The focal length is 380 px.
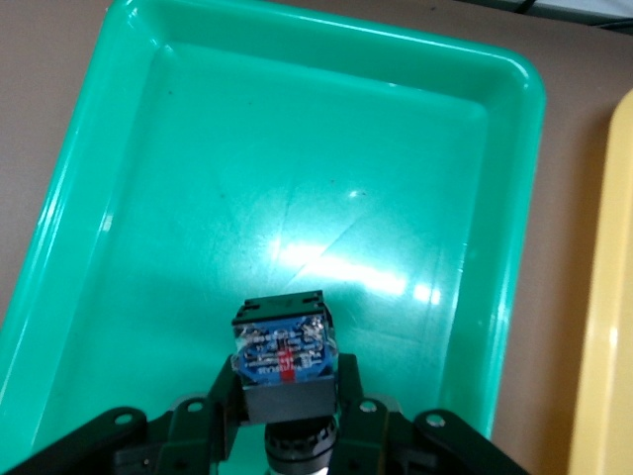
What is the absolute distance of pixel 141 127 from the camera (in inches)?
9.19

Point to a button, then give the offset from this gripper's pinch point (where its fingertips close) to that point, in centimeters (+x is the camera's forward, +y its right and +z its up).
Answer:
(281, 351), offset (-2.6, -0.3, 1.9)

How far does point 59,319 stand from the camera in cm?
21.3

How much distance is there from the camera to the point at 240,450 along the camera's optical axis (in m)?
0.207

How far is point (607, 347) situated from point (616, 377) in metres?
0.038

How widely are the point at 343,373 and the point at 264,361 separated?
1.16 inches

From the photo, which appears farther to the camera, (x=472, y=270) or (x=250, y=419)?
(x=472, y=270)

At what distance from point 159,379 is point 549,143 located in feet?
0.869

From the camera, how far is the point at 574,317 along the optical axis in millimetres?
213

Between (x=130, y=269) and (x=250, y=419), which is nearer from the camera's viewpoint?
(x=250, y=419)

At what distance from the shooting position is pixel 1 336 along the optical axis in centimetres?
19.5

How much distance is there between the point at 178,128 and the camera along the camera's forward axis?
0.233 meters

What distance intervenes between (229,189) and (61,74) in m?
0.133

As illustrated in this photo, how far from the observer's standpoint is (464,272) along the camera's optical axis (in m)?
0.217

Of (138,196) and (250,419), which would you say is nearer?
(250,419)

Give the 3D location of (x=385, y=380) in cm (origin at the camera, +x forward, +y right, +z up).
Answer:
(21.1, 3.6, -7.8)

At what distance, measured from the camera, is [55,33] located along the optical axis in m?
0.244

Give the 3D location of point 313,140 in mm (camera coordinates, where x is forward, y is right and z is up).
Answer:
(230, -4, 60)
